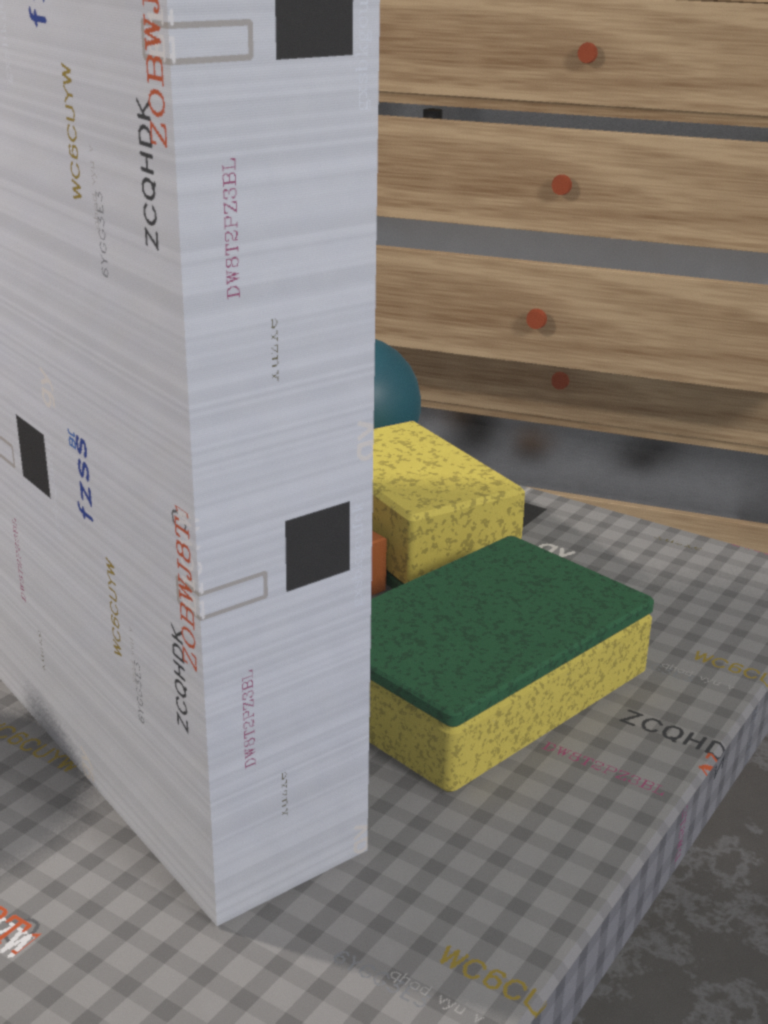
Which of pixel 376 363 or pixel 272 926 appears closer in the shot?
pixel 272 926

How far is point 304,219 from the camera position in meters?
0.280

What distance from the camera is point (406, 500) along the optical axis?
0.505 meters

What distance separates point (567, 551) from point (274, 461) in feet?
0.908

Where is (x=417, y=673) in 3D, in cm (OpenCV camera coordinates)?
(1.1, 5.2, 40.5)

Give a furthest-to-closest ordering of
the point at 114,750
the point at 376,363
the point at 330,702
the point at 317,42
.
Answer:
the point at 376,363 > the point at 114,750 > the point at 330,702 > the point at 317,42

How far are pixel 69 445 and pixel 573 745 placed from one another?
7.77 inches

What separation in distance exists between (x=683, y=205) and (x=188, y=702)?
1485mm

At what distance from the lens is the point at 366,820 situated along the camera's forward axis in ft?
1.211

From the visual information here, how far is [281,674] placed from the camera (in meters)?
0.326

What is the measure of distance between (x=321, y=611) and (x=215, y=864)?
0.247ft

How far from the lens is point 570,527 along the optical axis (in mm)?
574

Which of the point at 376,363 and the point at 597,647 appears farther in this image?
the point at 376,363

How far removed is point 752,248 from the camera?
1.655 metres

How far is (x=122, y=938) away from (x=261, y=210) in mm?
200

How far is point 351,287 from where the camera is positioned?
29.5 cm

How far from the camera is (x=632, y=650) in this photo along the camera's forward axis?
451 mm

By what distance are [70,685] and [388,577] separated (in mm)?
163

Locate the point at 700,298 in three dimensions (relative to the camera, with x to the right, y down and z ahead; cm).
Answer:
(40.6, -27.4, 160.4)

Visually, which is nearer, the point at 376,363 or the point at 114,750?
the point at 114,750

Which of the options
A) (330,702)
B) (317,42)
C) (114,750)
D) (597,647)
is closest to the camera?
(317,42)

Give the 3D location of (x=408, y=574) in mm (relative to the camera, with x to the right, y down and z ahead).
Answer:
(10, 25, 504)

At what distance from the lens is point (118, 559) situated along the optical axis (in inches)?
13.16
